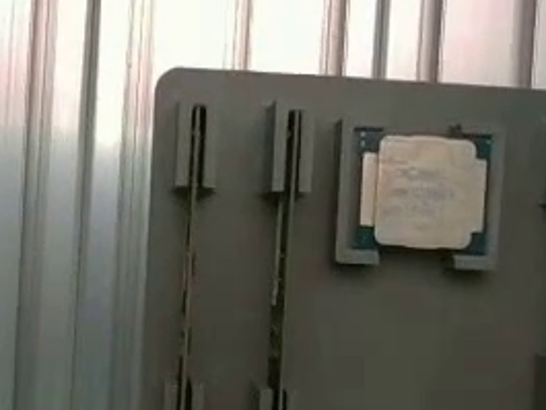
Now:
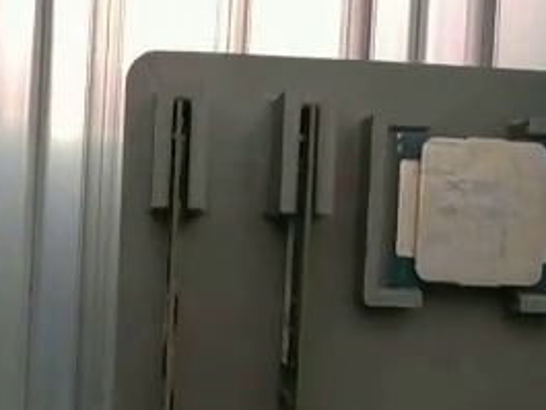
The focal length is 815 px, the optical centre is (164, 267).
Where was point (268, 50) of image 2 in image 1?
[264, 66]
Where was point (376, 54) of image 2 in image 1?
[347, 71]
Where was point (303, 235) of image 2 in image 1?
[289, 209]
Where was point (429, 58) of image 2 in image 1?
[388, 74]
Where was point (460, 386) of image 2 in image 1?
[410, 326]
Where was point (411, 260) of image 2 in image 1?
[371, 228]
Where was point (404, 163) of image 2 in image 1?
[366, 155]
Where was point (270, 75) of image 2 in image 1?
[265, 86]
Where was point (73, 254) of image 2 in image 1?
[112, 223]
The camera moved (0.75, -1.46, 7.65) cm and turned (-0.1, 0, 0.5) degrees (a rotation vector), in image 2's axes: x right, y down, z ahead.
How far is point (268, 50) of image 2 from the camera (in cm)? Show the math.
Match in image 1: (264, 66)
Lens distortion: small
Corrected for the turn = (264, 66) rotated by (0.1, 0, -0.5) degrees = (262, 64)
Shift in y = 64 - 50 = 14 px
Pixels from centre = 64 - 267 = -203 px
Depth = (focal length * move down - pixels from centre * move ahead) / shift = (815 * (-1.46) - (-203) * 7.65) / 14 = (-1189.9 - (-1552.95)) / 14 = 363.05 / 14 = 25.9 cm
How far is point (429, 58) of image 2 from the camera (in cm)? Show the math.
Match in image 1: (388, 74)
Lens distortion: small
Corrected for the turn = (388, 74) rotated by (0.1, 0, -0.5) degrees = (386, 71)
Shift in x = 386 - 429 = -43 px
Pixels from centre = 386 - 164 = 222 px
Depth = (focal length * move right - pixels from centre * move ahead) / shift = (815 * 0.75 - 222 * 7.65) / (-43) = (611.25 - 1698.3) / (-43) = -1087.05 / (-43) = 25.3 cm
